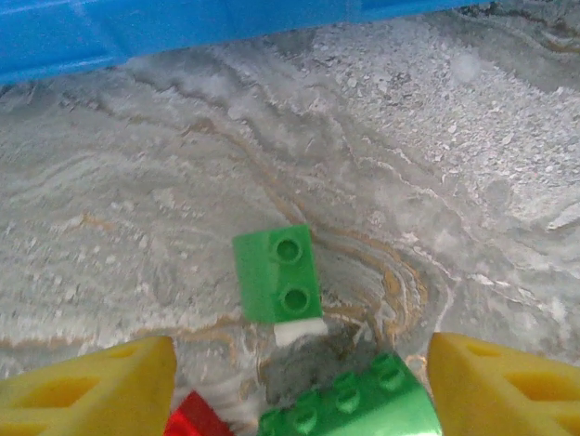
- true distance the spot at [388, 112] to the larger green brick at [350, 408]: 11cm.
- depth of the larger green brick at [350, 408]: 12cm.
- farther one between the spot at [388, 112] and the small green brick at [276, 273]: The spot at [388, 112].
